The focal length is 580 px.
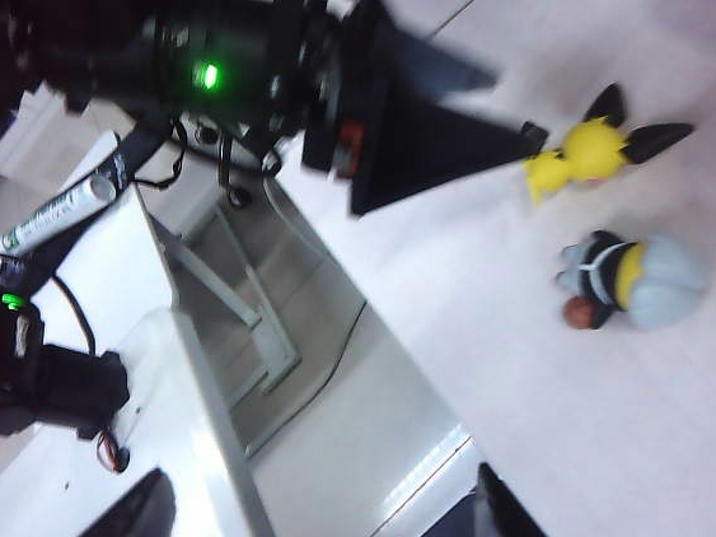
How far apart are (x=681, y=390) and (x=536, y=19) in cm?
23.9

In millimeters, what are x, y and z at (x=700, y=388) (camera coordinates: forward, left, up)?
(237, -142, -50)

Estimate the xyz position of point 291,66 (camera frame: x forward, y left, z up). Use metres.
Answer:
(0.222, 0.025, 0.078)

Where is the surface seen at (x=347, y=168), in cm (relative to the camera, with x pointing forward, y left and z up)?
(20.7, 0.4, 3.6)

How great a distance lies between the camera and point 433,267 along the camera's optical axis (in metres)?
0.34

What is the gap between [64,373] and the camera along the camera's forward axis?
43.7 centimetres

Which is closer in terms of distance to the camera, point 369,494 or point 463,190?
point 463,190

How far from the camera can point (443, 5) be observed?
1.359 feet

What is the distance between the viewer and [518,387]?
0.28m

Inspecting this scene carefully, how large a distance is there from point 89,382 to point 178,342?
7.0cm

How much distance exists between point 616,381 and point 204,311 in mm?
1661

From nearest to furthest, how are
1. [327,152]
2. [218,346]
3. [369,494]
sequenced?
[327,152] < [369,494] < [218,346]

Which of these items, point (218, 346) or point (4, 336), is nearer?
point (4, 336)

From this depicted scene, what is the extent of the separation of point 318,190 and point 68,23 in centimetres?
22.8

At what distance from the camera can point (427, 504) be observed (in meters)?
1.17

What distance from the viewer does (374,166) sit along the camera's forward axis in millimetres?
217

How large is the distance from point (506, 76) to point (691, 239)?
0.16 m

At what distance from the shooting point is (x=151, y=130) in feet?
4.48

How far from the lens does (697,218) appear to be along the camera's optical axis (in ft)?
0.85

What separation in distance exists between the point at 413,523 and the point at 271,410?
49.8 cm

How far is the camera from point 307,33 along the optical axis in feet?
0.73

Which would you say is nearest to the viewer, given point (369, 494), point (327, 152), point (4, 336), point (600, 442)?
point (327, 152)

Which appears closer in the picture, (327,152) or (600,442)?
(327,152)
